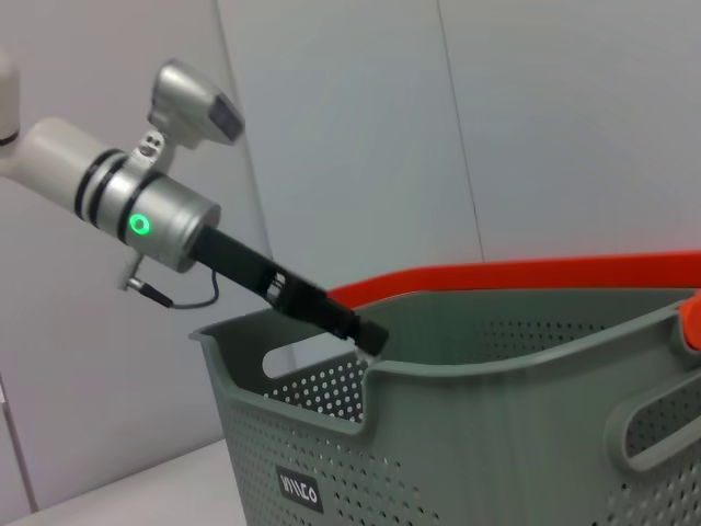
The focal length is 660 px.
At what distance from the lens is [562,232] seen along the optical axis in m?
0.540

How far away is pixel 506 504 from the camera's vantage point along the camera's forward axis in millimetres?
282

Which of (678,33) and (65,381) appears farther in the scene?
(65,381)

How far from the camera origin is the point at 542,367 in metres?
0.273

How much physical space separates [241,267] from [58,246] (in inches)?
17.82

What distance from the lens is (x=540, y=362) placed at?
0.892 ft

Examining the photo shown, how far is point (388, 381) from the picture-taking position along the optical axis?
30.7 cm

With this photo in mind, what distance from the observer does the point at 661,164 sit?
18.10 inches

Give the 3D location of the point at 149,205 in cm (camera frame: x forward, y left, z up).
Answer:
(43.3, 13.5, 3.9)

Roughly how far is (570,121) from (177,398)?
1.978 ft

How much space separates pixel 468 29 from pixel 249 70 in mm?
385

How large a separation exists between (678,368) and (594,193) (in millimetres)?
216

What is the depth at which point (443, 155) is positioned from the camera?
2.079ft

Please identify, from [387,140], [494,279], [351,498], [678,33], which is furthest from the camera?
[387,140]

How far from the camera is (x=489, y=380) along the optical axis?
272 mm

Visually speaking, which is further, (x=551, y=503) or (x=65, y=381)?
(x=65, y=381)

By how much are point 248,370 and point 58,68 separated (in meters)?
0.471

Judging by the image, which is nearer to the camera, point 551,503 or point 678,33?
point 551,503

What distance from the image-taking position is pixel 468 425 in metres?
0.282

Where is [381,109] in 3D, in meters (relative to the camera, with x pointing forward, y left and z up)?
(0.688, -0.025, 0.161)

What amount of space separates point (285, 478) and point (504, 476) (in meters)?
0.195

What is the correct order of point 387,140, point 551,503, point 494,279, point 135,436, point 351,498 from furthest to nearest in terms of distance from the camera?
point 135,436 → point 387,140 → point 494,279 → point 351,498 → point 551,503

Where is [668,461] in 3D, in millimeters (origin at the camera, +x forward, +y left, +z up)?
(322, -150, -95)
